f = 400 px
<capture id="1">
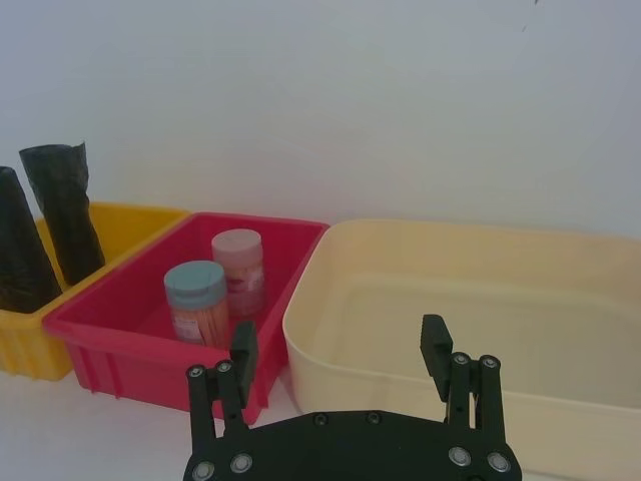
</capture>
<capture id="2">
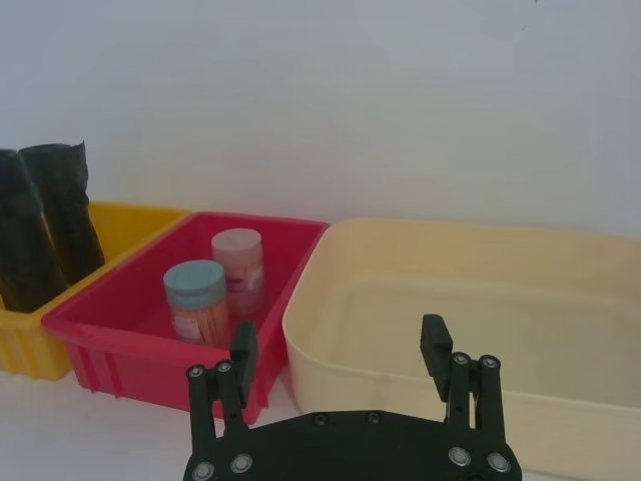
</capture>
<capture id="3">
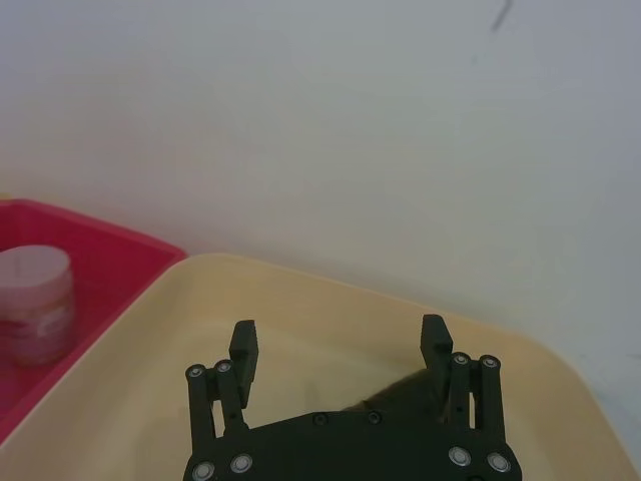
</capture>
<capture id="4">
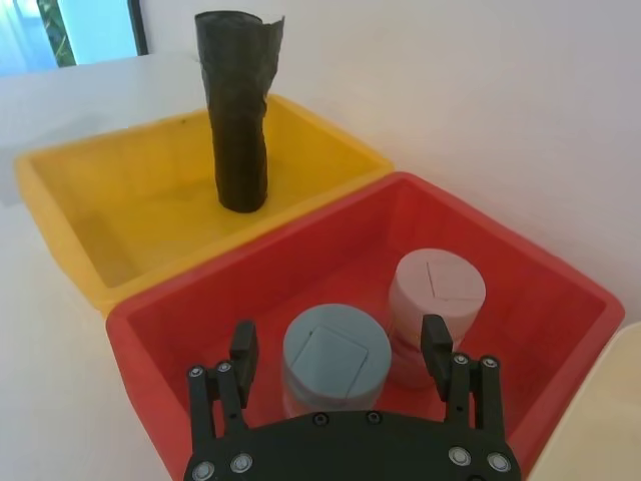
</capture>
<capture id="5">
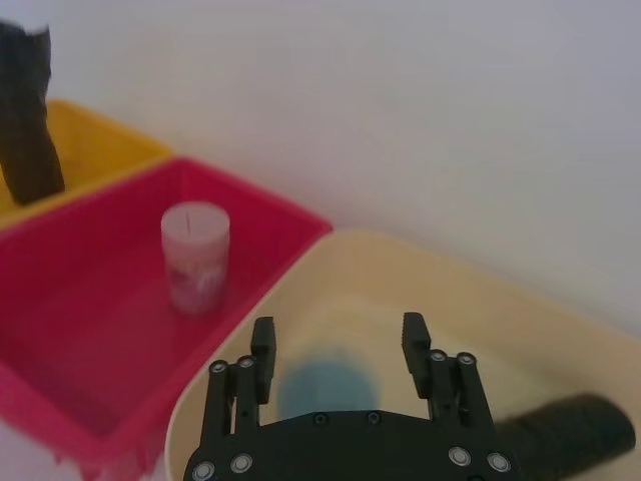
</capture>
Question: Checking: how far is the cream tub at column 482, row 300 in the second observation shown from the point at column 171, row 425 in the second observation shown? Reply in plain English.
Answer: The distance of the cream tub at column 482, row 300 in the second observation shown from the point at column 171, row 425 in the second observation shown is about 0.336 metres.

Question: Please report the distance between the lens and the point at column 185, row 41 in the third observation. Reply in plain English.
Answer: The camera is separated from the point at column 185, row 41 in the third observation by 0.357 metres.

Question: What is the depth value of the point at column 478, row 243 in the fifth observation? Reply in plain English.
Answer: The distance between the camera and the point at column 478, row 243 in the fifth observation comes out to 0.388 metres.

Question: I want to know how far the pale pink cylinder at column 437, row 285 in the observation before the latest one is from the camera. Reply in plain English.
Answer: As far as I can tell, the pale pink cylinder at column 437, row 285 in the observation before the latest one is 0.217 metres from the camera.

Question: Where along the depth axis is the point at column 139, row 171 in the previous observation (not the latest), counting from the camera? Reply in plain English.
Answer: Relative to the camera, the point at column 139, row 171 in the previous observation (not the latest) sits at a depth of 0.361 metres.

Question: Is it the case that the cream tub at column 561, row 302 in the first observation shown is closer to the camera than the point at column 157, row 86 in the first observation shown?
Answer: yes

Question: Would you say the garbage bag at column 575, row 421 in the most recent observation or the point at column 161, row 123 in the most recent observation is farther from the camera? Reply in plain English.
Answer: In terms of distance to the camera, between the garbage bag at column 575, row 421 in the most recent observation and the point at column 161, row 123 in the most recent observation the larger belongs to the point at column 161, row 123 in the most recent observation.

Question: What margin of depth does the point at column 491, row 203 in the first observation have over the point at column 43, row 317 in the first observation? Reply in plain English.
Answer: Behind the point at column 43, row 317 in the first observation, at a greater camera distance, sits the point at column 491, row 203 in the first observation, by 0.198 metres.

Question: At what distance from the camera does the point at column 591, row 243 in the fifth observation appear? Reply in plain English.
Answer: In camera coordinates, the point at column 591, row 243 in the fifth observation has a depth of 0.345 metres.

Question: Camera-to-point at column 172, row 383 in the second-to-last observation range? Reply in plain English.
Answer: The range from the camera to the point at column 172, row 383 in the second-to-last observation is 0.245 metres.

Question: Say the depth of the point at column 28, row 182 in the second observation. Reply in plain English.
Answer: The estimated depth of the point at column 28, row 182 in the second observation from the camera is 0.345 metres.

